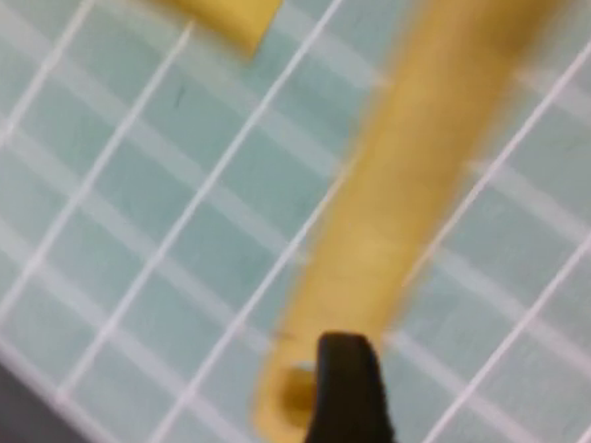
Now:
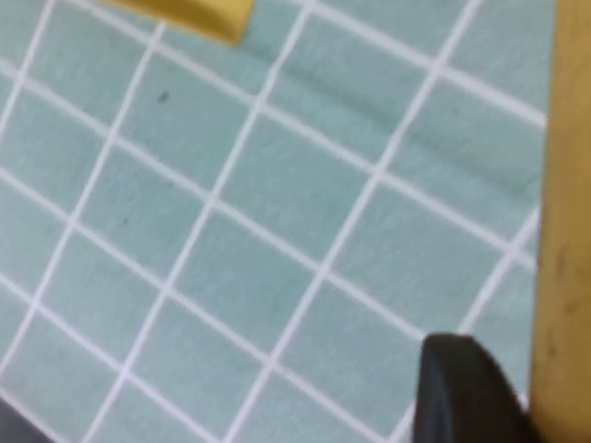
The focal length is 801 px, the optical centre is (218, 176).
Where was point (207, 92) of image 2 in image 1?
[217, 95]
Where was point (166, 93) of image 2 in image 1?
[183, 88]
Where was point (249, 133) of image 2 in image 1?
[248, 132]
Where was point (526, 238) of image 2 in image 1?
[449, 232]
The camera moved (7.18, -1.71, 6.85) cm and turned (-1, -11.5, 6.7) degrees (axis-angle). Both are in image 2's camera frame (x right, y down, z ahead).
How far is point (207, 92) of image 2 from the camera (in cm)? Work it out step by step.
In image 1: (217, 95)
Lens distortion: small
Corrected for the turn = (217, 95) rotated by (1, 11.5, -6.7) degrees = (369, 70)
Shift in x = 369 − 207 = 162 px
Pixels from centre = 369 − 218 = 151 px
Depth = (focal length × move right − pixels from centre × move ahead) / shift = (801 × 7.18 − 151 × 6.85) / 162 = (5751.18 − 1034.35) / 162 = 4716.83 / 162 = 29.1 cm
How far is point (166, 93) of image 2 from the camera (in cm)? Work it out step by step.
In image 1: (183, 88)
Lens distortion: small
Corrected for the turn = (183, 88) rotated by (1, 11.5, -6.7) degrees = (333, 68)
Shift in x = 333 − 166 = 167 px
Pixels from centre = 333 − 218 = 115 px
Depth = (focal length × move right − pixels from centre × move ahead) / shift = (801 × 7.18 − 115 × 6.85) / 167 = (5751.18 − 787.75) / 167 = 4963.43 / 167 = 29.7 cm
